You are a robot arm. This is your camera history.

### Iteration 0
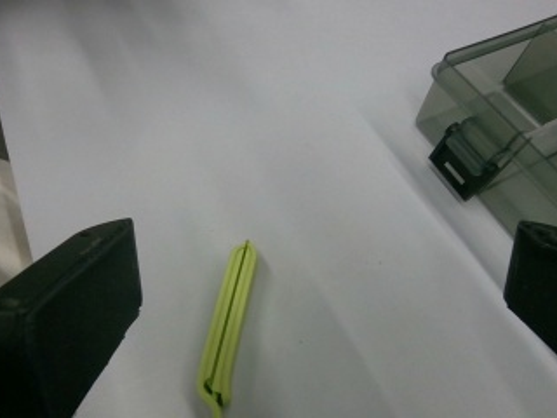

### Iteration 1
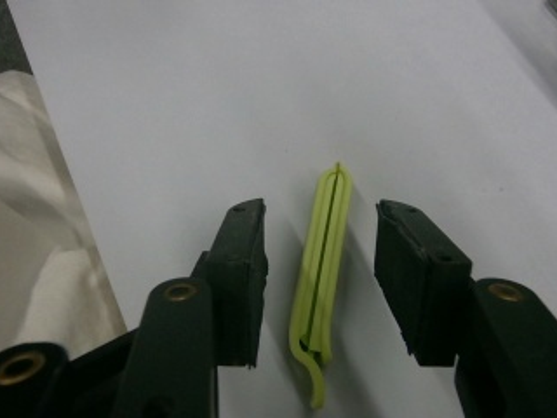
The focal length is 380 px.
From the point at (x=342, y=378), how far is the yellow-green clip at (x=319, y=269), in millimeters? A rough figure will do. It's about 32 millimetres.
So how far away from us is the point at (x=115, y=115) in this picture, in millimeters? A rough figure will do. Close to 136 millimetres.
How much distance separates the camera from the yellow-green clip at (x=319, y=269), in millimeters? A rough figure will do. I'd estimate 105 millimetres.
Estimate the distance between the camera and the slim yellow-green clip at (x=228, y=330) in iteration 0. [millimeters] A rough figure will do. 130 millimetres from the camera.
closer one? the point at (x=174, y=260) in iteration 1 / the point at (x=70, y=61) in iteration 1 The point at (x=174, y=260) in iteration 1 is the nearer one.
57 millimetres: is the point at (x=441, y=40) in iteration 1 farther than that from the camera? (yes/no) yes
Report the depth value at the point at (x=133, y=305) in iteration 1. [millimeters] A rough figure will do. Approximately 116 millimetres.
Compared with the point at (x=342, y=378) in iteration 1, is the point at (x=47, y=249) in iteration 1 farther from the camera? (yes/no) yes
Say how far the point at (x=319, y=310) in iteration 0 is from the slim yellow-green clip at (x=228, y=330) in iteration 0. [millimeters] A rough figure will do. It's about 36 millimetres.
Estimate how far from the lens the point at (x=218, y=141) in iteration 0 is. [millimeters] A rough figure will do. About 185 millimetres.
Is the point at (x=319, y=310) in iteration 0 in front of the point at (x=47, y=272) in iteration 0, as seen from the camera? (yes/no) no
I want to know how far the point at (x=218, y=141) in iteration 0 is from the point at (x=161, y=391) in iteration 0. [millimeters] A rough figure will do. Close to 110 millimetres.
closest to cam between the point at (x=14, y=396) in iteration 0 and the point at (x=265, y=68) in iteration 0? The point at (x=14, y=396) in iteration 0, I think.
